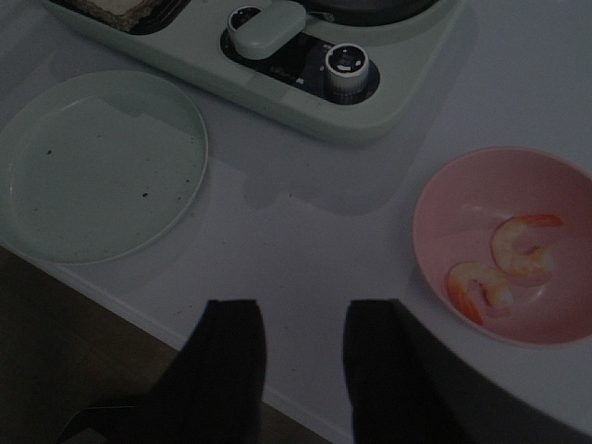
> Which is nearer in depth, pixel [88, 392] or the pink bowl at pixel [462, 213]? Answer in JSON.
{"value": "pink bowl at pixel [462, 213]"}
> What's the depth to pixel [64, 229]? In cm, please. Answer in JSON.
{"value_cm": 37.0}
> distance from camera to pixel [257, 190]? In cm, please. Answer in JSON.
{"value_cm": 38.0}
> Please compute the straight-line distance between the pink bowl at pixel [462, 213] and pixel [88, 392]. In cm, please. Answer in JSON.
{"value_cm": 103.2}
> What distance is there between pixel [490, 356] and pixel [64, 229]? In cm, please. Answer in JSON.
{"value_cm": 33.5}
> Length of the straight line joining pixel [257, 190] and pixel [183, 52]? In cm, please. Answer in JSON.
{"value_cm": 12.6}
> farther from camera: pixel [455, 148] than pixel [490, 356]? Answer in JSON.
{"value": true}
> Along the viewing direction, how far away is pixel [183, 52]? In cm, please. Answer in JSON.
{"value_cm": 37.1}
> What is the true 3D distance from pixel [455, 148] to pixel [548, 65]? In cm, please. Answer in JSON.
{"value_cm": 12.9}
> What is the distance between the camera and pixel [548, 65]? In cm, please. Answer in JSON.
{"value_cm": 41.9}
